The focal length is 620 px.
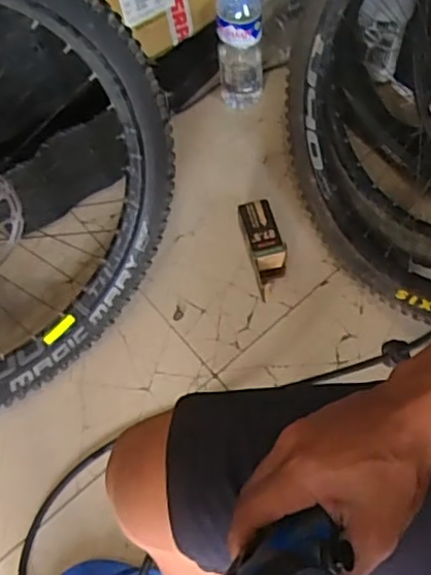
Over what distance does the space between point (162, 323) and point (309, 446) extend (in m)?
0.735

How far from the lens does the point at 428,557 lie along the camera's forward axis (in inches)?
16.91

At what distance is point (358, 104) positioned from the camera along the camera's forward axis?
1158mm

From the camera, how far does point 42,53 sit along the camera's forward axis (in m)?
0.934

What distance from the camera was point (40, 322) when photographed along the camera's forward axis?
3.469ft

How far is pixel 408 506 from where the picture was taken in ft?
1.207

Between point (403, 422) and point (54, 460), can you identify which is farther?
point (54, 460)

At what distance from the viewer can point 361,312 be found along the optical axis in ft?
3.568

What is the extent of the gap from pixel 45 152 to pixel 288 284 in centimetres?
47.2

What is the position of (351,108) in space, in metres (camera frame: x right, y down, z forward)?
(0.264, -0.348, 1.159)

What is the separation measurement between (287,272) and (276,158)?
10.58 inches

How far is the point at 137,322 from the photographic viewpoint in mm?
1100

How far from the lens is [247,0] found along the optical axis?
3.648 ft

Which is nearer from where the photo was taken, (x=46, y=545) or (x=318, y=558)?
(x=318, y=558)

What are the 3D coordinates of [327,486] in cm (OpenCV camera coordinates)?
(6.5, 11.2, 36.5)

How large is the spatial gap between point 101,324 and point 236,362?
0.233m

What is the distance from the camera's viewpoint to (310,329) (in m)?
1.079

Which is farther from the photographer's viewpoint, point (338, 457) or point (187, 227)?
point (187, 227)

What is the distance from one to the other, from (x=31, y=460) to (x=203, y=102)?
0.765 metres

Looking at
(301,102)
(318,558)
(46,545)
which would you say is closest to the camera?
(318,558)

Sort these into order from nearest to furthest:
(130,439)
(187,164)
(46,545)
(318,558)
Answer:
1. (318,558)
2. (130,439)
3. (46,545)
4. (187,164)

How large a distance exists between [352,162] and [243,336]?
377mm

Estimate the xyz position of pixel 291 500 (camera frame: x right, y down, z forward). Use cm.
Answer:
(4.5, 12.1, 37.2)
